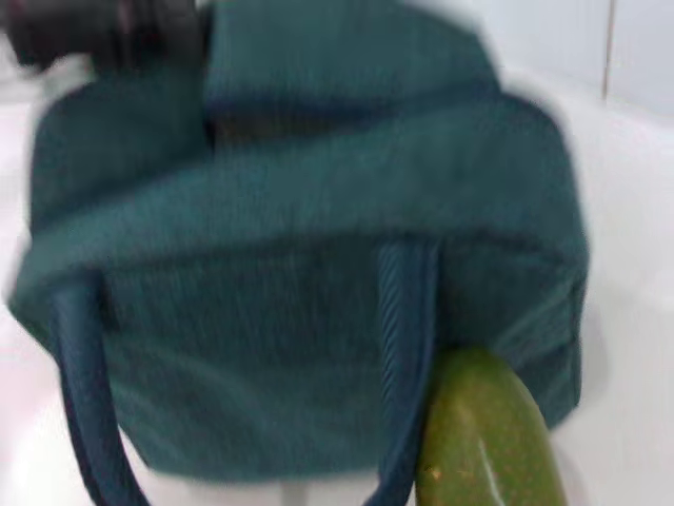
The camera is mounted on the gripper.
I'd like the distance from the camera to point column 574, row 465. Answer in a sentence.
Point column 574, row 465 lies at roughly 13 in from the camera.
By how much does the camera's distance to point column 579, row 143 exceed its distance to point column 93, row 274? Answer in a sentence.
With point column 93, row 274 set to zero depth, point column 579, row 143 sits at 11 in.
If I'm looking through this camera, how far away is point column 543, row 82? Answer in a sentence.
The depth of point column 543, row 82 is 22 in.
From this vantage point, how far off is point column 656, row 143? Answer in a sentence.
The estimated depth of point column 656, row 143 from the camera is 19 in.
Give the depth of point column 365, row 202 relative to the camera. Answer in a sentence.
The estimated depth of point column 365, row 202 from the camera is 9 in.
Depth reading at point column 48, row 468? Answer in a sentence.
In camera coordinates, point column 48, row 468 has a depth of 15 in.
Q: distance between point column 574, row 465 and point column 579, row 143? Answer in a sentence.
The Euclidean distance from point column 574, row 465 to point column 579, row 143 measures 10 in.
